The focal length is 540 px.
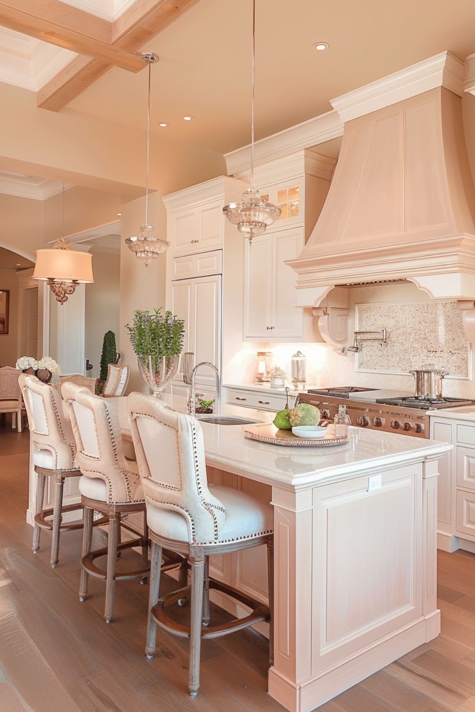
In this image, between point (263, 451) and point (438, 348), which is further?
point (438, 348)

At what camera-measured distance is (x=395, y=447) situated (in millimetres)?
2326

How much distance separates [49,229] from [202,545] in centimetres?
735

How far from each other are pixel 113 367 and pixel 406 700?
503 centimetres

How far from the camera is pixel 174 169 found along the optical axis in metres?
5.81

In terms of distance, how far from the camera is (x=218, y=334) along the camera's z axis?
17.4 ft

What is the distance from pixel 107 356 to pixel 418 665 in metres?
8.85

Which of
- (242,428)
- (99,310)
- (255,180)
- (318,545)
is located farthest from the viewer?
(99,310)

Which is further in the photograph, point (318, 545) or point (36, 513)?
point (36, 513)

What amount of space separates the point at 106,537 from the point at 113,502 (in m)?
1.25

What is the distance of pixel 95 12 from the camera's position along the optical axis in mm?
3549

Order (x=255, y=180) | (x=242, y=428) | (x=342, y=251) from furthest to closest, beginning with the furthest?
1. (x=255, y=180)
2. (x=342, y=251)
3. (x=242, y=428)

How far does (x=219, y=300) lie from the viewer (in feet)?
17.3

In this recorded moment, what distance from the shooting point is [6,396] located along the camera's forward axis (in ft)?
25.7

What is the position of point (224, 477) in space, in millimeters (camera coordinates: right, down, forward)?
(-66, 638, 2857)

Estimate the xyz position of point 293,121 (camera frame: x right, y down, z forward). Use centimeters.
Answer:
(54, -224, 505)

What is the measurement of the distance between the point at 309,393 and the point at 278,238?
5.20 ft

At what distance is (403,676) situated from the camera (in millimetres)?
2195

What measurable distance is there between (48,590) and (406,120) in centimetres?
390

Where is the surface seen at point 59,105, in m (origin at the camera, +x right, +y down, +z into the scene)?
(-1.58, -2.22, 4.73)

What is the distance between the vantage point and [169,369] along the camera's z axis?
3214 mm

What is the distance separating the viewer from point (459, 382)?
13.2ft

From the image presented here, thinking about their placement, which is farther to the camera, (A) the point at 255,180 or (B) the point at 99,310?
(B) the point at 99,310
